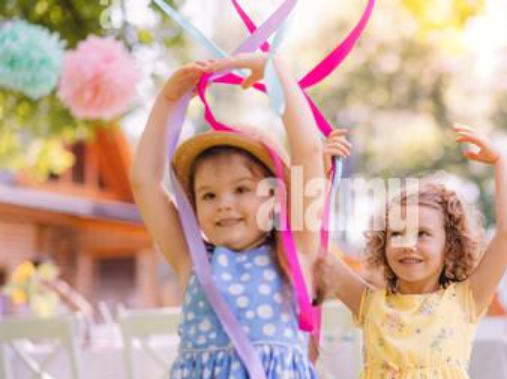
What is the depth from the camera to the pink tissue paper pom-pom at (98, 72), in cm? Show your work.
Edge pixels: (97, 36), (97, 119)
Physical size parallel to the image plane ≈ 30.2 cm
Size in pixels = 119 − 36 = 83 px
Focal length ≈ 1120 px
Depth = focal length × physical size ÷ size in pixels = 1120 × 30.2 ÷ 83 = 407.5 cm
